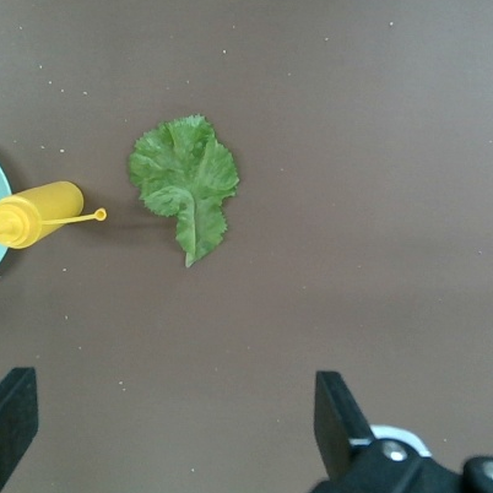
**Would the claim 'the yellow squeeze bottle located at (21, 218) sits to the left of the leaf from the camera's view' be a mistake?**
no

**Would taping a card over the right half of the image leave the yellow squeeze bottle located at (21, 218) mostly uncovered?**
yes

